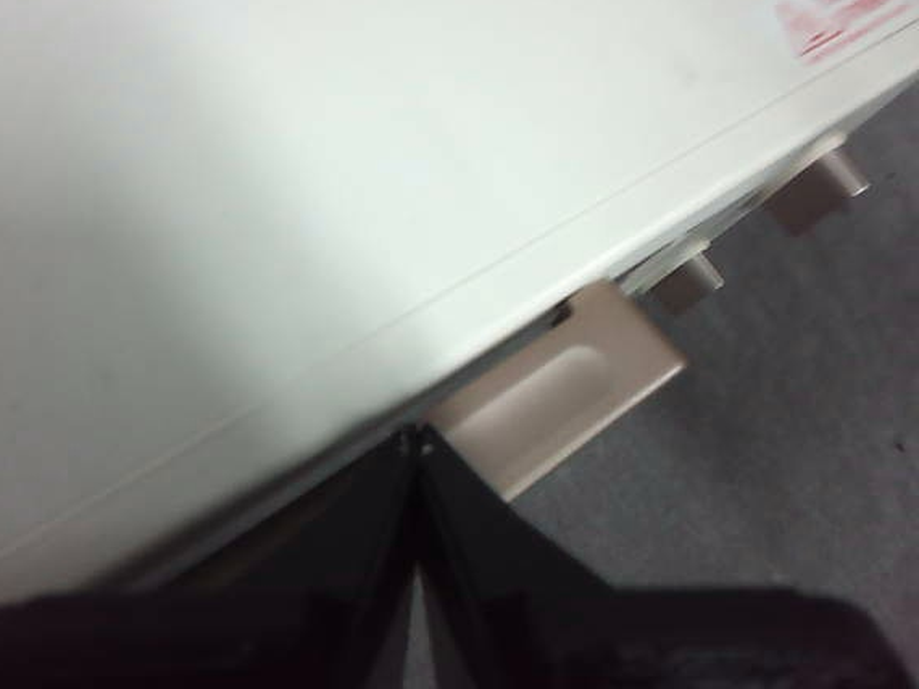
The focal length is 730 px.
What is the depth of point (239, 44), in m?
0.16
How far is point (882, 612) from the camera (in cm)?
35.8
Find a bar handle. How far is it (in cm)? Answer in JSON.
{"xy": [565, 397], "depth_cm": 15.1}
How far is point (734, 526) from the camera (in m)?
0.36
